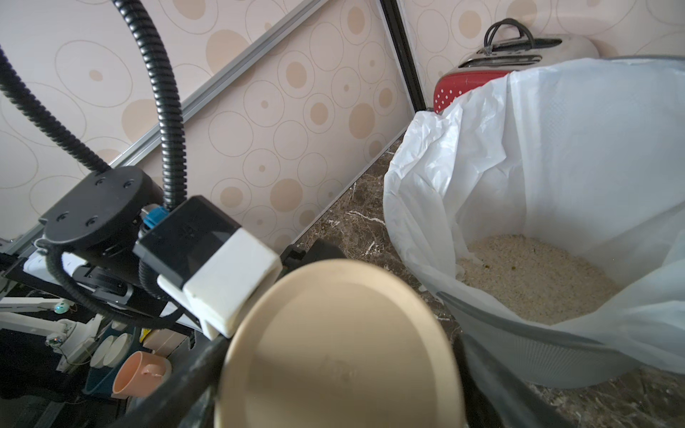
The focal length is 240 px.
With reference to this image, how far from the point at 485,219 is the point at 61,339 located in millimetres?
1509

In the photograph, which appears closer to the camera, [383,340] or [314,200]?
[383,340]

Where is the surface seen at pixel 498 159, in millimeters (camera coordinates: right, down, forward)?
(193, -61, 294)

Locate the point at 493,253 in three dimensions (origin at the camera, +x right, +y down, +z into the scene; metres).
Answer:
(0.262, 0.064, 0.411)

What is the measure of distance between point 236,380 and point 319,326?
0.097ft

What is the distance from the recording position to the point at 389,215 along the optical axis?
237 millimetres

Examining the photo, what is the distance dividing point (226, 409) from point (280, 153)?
2.199ft

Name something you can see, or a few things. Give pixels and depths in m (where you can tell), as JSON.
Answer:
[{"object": "lid", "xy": [340, 352], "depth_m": 0.080}, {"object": "grey mesh bin", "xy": [519, 352]}]

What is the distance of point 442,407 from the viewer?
74mm

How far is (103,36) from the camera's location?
1.442 feet

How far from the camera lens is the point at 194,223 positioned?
0.311 feet

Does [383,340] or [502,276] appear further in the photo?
[502,276]

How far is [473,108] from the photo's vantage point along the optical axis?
27.1 cm

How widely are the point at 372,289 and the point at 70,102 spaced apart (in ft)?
2.195

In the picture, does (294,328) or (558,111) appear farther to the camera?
(558,111)

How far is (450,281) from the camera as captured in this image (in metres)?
0.168

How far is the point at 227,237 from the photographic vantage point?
9.5 cm

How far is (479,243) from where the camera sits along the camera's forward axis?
0.427 m
